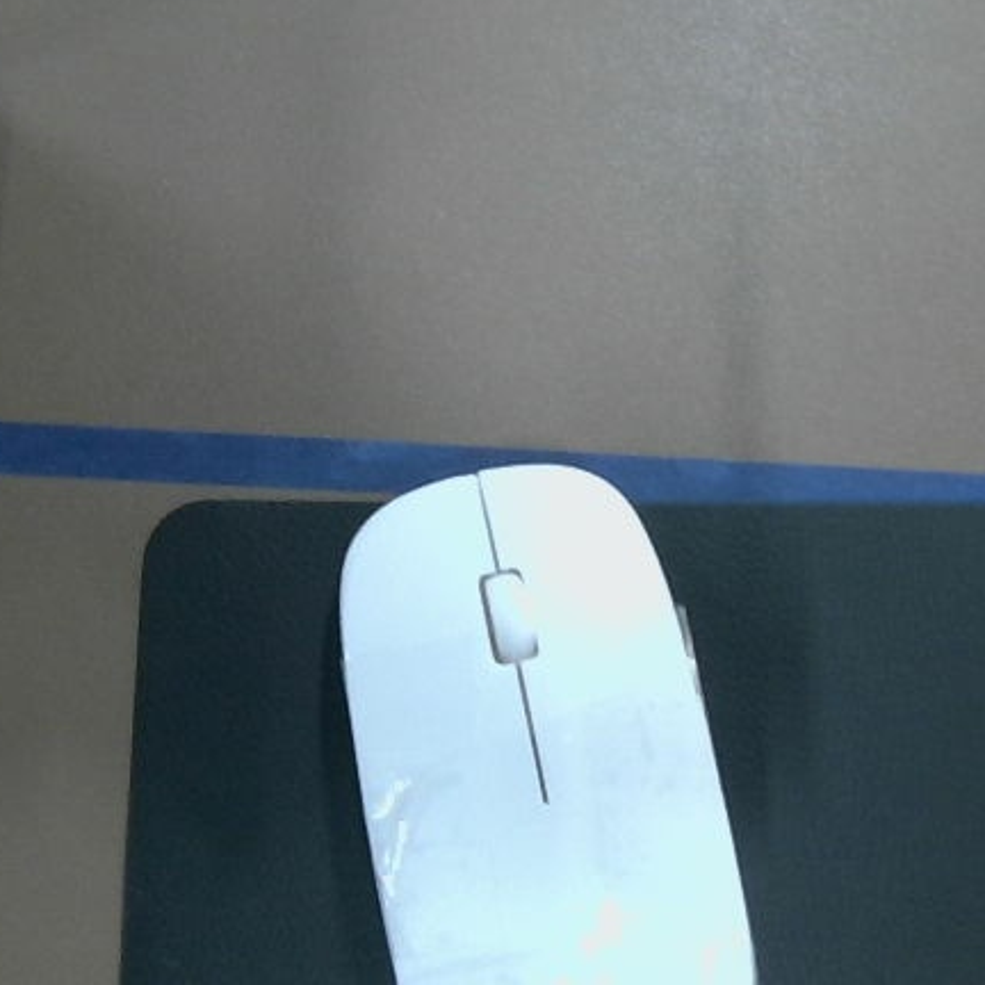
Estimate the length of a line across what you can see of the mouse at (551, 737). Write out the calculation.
Real span ~ 5.6 cm
Edge pixels: (358, 772), (703, 710)
Span in pixels = sqrt((703 - 358)**2 + (772 - 710)**2) = 351 px
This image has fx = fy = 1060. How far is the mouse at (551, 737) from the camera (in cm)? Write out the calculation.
Distance = focal length * real span / span in pixels = 1060 * 5.6 / 351 = 16.9 cm
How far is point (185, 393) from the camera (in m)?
0.20
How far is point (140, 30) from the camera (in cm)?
20.5
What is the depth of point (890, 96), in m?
0.21
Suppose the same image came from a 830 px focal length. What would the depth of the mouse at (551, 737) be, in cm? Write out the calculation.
Distance = focal length * real span / span in pixels = 830 * 5.6 / 351 = 13.2 cm
